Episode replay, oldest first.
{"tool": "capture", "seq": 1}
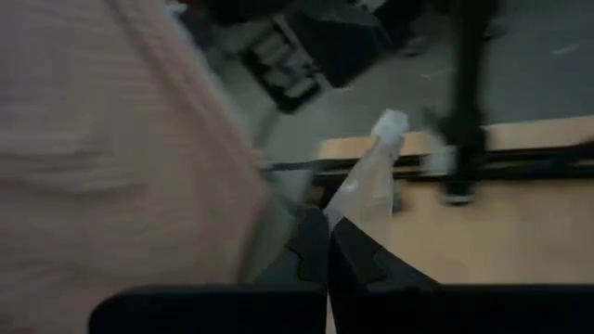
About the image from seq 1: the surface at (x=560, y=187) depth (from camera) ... 0.57 metres
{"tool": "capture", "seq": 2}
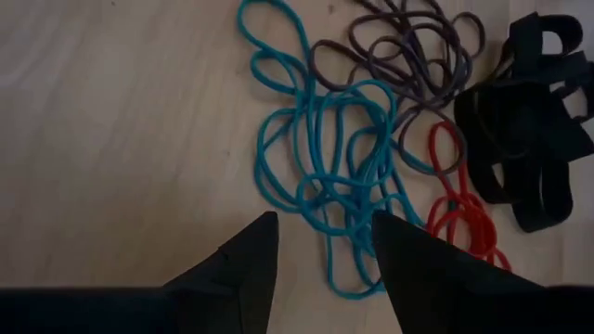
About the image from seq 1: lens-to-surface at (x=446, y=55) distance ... 2.38 metres
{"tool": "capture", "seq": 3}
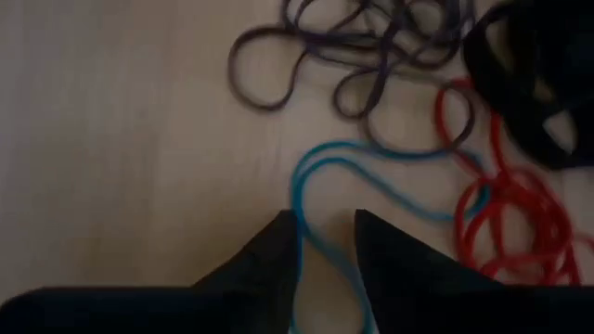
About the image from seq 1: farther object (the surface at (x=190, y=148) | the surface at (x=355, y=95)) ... the surface at (x=355, y=95)
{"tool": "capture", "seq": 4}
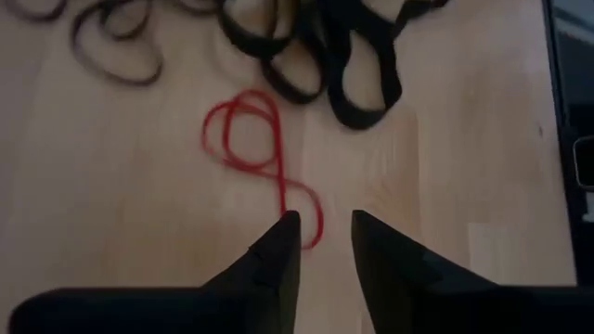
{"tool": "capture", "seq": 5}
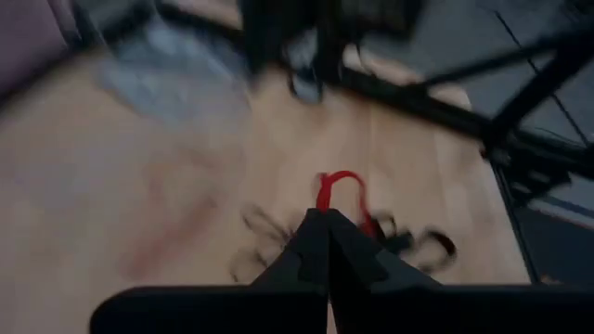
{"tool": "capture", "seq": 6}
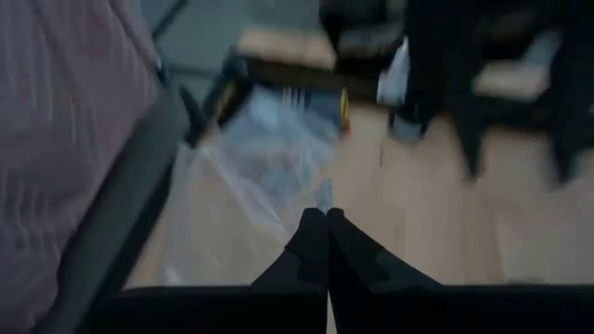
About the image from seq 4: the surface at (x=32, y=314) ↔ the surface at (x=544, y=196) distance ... 0.32 metres
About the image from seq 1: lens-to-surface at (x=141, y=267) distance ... 1.00 metres
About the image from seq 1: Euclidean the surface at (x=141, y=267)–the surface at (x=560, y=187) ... 1.15 metres
